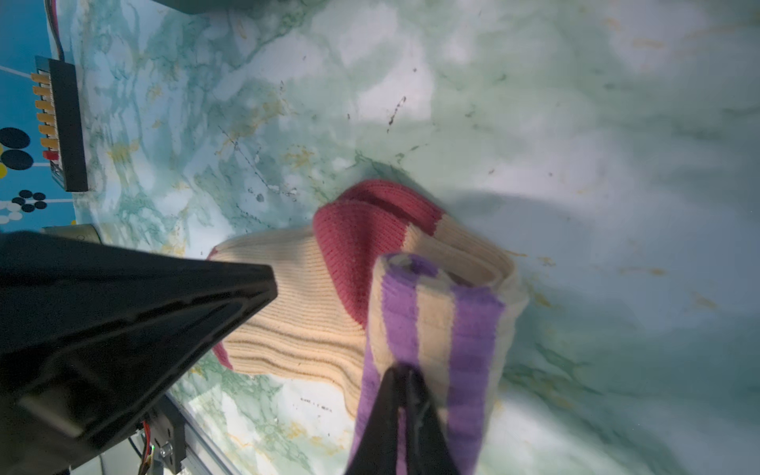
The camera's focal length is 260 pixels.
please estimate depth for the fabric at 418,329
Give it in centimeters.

about 8.2 centimeters

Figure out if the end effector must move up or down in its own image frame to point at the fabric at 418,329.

up

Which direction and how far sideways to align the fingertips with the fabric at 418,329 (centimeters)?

0.7 centimeters to the right

